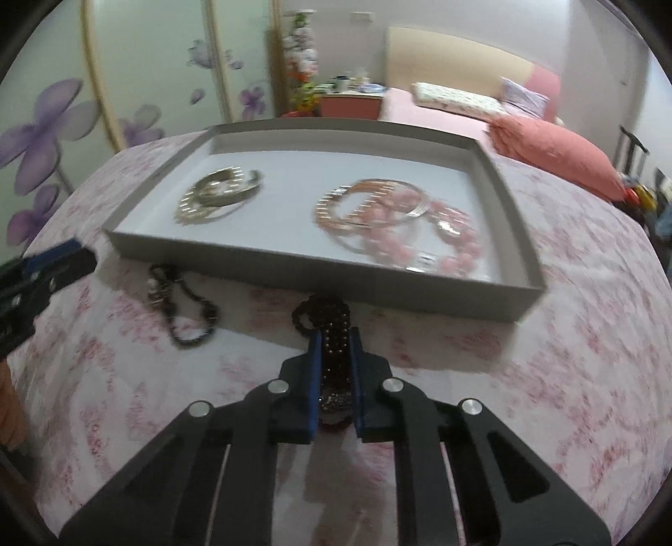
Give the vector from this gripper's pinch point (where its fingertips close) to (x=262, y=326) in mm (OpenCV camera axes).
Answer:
(-40, -8, 6)

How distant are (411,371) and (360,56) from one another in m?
2.208

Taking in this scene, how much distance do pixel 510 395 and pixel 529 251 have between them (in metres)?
0.085

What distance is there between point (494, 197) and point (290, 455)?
22.9cm

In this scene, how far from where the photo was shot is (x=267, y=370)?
0.392ft

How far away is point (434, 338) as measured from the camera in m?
0.127

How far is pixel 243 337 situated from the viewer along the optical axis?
131 mm

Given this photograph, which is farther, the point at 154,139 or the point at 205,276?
the point at 154,139

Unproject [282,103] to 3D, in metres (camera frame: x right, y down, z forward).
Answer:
(-0.453, -1.475, 1.855)

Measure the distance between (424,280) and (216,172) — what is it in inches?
8.76

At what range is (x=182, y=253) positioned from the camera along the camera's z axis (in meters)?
0.141

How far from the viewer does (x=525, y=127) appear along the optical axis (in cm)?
72.6

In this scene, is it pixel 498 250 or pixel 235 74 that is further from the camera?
pixel 235 74

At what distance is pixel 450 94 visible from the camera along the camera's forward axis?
1.294 m

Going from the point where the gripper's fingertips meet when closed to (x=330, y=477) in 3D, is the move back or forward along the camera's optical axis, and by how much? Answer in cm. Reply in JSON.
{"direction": "back", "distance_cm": 4.3}

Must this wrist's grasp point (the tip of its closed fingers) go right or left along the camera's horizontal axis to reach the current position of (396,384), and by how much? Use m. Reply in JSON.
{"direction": "right", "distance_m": 0.019}

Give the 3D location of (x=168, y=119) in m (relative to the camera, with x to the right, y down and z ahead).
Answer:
(-0.777, -0.724, 0.854)

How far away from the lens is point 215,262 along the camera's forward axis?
0.459 ft

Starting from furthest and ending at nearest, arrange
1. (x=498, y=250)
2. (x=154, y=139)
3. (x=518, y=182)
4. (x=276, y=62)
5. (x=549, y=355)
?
(x=276, y=62) → (x=154, y=139) → (x=518, y=182) → (x=498, y=250) → (x=549, y=355)

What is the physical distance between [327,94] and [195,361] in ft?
6.363

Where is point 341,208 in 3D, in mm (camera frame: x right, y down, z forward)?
(5, -50, 194)

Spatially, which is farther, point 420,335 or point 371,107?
point 371,107

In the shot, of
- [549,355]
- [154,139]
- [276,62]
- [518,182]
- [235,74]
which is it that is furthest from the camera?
[276,62]

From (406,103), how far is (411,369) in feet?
5.614

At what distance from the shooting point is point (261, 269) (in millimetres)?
135

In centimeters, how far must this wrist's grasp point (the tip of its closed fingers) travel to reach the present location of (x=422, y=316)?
5.0

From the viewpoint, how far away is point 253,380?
116 millimetres
